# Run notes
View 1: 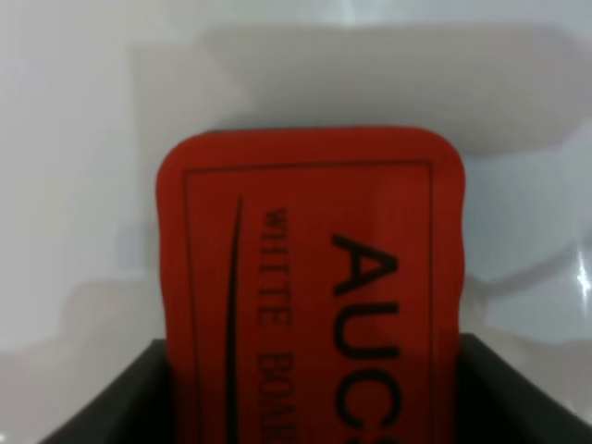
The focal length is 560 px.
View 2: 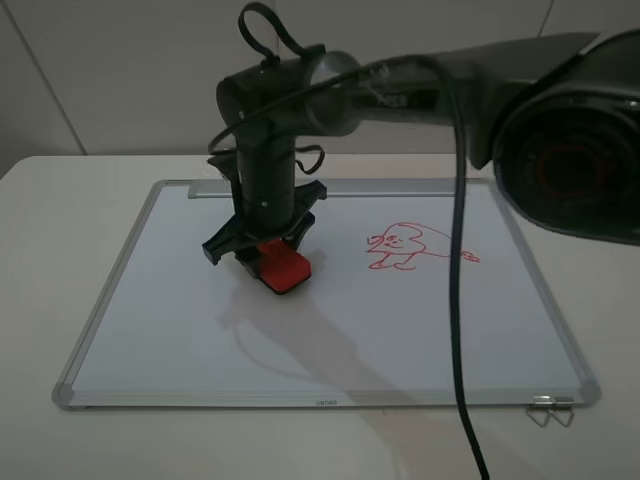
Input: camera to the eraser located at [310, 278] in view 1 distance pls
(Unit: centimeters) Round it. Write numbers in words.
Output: Ten centimetres.
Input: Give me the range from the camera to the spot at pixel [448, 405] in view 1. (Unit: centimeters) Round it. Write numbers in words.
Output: Eleven centimetres.
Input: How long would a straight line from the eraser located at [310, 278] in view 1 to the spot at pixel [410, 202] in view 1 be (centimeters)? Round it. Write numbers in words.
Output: Two centimetres.
